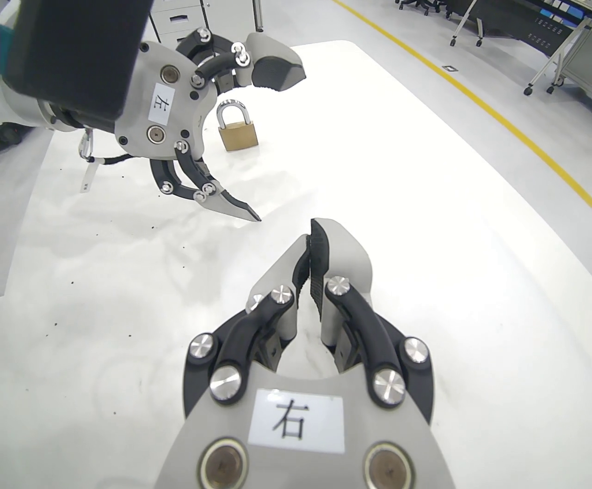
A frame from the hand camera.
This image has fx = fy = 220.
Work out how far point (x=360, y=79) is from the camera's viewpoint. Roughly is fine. 380 mm
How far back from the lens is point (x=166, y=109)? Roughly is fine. 143 mm
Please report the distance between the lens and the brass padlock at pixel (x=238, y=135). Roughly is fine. 281 mm
